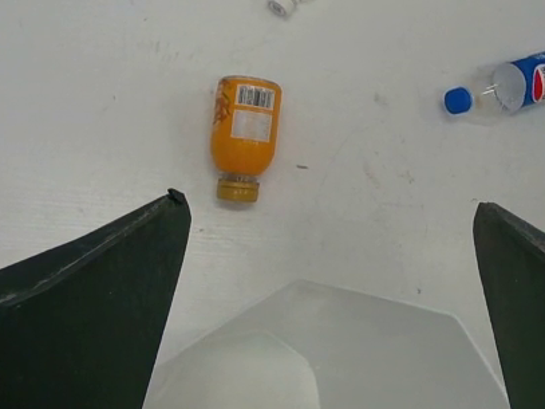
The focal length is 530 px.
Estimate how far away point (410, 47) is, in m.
0.660
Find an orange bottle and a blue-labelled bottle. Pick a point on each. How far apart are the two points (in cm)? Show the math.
Orange bottle: pixel (244, 138), depth: about 49.1 cm
Blue-labelled bottle: pixel (508, 87), depth: about 64.4 cm
Difference across the image: about 30.0 cm
Depth difference = 64.4 - 49.1 = 15.3 cm
Straight-line distance = sqrt(difference across the image^2 + depth difference^2) = sqrt(30.0^2 + 15.3^2) = 33.7 cm
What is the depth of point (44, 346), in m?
0.081
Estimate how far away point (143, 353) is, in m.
0.120
